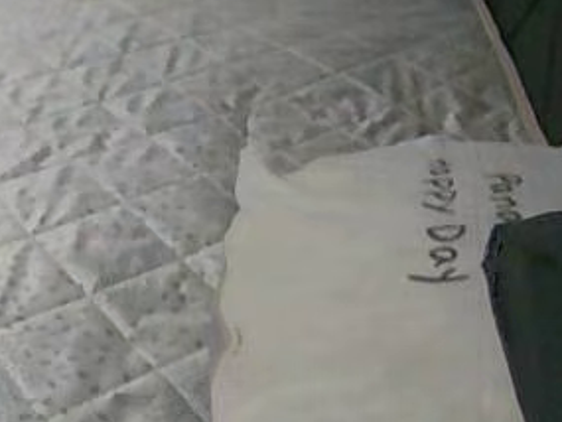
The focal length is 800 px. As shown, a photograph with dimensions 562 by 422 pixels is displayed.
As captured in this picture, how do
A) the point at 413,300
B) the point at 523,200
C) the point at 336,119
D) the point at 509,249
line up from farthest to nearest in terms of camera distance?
the point at 336,119 → the point at 523,200 → the point at 413,300 → the point at 509,249

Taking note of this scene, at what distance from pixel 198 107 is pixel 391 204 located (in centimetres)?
42.6

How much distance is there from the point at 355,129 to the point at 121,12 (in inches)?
16.34

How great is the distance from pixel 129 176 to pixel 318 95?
0.915 feet

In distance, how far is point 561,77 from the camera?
2.913 feet

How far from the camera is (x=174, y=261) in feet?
2.31

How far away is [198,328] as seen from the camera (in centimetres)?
64.3

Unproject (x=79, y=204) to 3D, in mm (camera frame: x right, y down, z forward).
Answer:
(-193, -6, 754)

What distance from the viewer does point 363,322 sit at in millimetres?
455

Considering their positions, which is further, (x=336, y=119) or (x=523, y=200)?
(x=336, y=119)

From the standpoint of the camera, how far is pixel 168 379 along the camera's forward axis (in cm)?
59.8

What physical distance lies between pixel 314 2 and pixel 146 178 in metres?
0.51

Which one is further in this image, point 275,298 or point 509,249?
point 275,298

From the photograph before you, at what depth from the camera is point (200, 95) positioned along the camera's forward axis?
94.6cm

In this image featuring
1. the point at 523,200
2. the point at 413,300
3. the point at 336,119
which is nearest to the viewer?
the point at 413,300

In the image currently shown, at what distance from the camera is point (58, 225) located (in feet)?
2.37

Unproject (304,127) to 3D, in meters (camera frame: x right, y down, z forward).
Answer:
(0.025, -0.093, 0.908)

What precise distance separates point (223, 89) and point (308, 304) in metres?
0.52

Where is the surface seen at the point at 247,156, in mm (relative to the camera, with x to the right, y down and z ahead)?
(-31, -47, 712)

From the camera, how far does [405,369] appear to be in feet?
1.38

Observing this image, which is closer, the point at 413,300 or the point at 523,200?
the point at 413,300

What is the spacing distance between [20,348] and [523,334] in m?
0.56

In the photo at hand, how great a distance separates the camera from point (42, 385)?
1.887 ft
